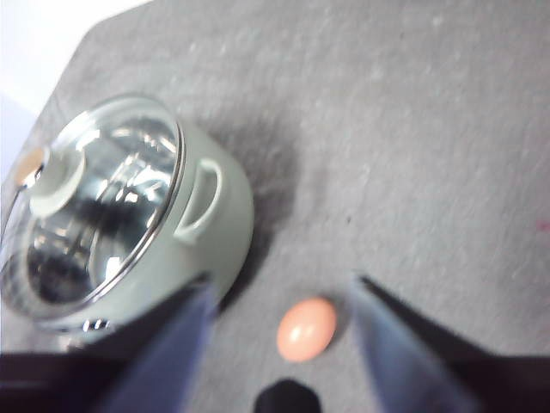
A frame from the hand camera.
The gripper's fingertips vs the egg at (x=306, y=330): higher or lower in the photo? higher
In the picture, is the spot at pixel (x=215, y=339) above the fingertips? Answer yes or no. no
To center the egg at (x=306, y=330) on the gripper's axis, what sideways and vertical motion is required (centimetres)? right by 2.1 centimetres; down by 14.1 centimetres
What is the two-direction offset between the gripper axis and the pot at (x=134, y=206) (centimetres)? left by 17.5 centimetres; down by 9.6 centimetres
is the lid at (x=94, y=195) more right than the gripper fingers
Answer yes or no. no
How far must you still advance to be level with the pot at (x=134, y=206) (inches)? 12.5 inches
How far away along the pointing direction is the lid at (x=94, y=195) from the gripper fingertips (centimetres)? 30.2 centimetres
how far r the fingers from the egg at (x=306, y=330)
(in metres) 0.205 metres
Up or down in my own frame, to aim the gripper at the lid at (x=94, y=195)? down
